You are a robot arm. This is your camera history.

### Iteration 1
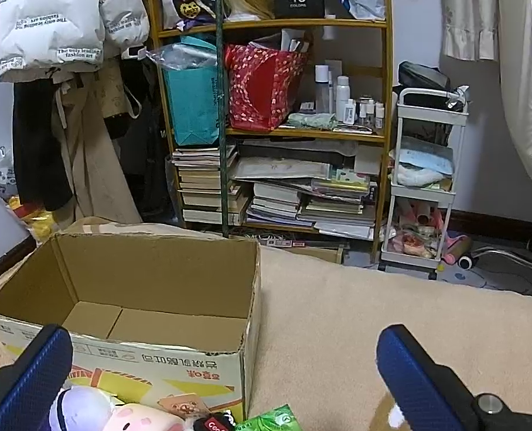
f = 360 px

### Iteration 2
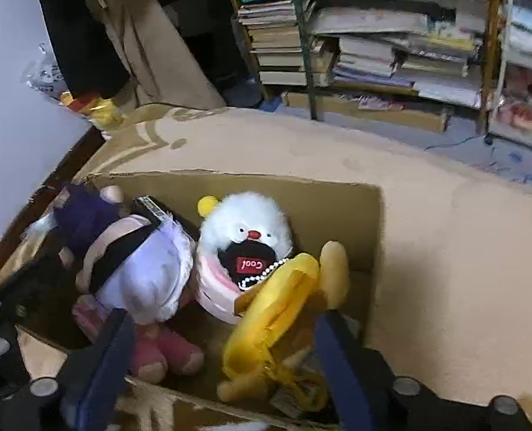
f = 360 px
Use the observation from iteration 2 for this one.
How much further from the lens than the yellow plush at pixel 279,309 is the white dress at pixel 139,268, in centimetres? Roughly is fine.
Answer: 4
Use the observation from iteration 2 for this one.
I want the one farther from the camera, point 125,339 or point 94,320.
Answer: point 94,320
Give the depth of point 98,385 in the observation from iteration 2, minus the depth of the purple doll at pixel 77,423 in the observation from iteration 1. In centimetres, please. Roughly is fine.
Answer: -16
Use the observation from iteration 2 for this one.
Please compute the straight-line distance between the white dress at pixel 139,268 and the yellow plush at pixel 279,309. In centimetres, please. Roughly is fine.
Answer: 10
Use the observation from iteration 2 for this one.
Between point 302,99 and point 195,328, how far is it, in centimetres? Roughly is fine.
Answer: 91
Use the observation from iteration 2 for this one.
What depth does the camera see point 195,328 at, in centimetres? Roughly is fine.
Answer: 29
